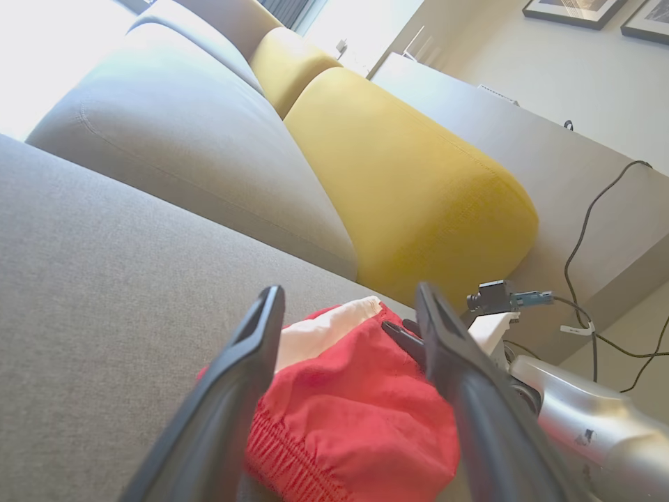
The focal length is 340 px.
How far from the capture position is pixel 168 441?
0.06m

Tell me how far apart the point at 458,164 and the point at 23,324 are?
743mm

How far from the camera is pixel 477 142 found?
3.610 ft

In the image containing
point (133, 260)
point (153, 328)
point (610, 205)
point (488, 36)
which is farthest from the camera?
point (488, 36)

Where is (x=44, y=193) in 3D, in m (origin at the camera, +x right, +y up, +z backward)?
(-0.203, 0.041, -0.241)

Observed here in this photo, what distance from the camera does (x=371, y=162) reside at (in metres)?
0.93

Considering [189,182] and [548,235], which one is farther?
[548,235]

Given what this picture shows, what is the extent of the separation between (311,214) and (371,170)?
30.3 cm

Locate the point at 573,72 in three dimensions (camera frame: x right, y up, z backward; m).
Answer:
(0.896, 0.670, -1.239)

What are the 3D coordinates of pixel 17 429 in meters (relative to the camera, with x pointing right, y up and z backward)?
(-0.127, -0.071, -0.130)

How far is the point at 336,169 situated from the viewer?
3.407 feet

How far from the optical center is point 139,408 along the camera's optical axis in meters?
0.17

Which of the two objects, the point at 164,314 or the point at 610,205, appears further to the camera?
the point at 610,205

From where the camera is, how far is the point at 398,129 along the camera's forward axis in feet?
3.04

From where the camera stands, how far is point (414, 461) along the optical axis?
0.598 feet

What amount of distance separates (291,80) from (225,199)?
1.32 meters

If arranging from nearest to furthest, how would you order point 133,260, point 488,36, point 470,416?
point 470,416 < point 133,260 < point 488,36

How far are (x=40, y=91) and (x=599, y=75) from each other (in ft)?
6.12

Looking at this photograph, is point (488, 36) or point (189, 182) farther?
point (488, 36)

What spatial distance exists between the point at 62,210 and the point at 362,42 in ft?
7.07

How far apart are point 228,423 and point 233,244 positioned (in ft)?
1.02

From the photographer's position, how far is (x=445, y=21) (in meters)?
1.75

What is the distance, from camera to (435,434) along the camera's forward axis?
0.829ft
